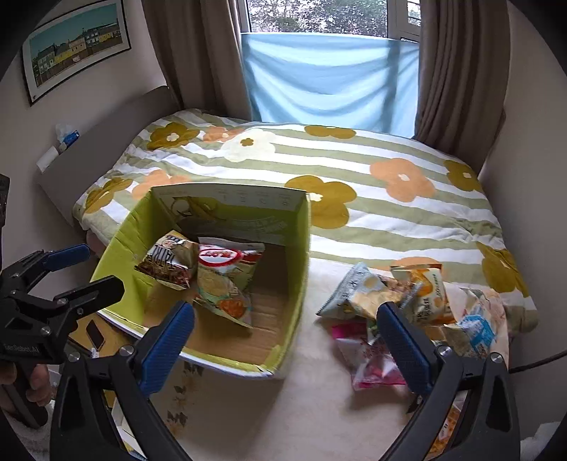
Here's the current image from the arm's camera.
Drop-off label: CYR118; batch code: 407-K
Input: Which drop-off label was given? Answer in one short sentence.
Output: The drop-off label is CYR118.
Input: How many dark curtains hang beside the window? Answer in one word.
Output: Two
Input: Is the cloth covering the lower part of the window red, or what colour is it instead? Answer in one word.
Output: Blue
Input: From this vantage point, how far off is the surface at x=262, y=89? Roughly is fine.
Output: 48 inches
Input: Are the camera and the green cardboard box at x=301, y=270 more than 4.7 inches apart? Answer yes or no.
Output: yes
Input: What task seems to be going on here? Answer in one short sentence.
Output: Packaged snacks seem to be being moved between the table and the open box.
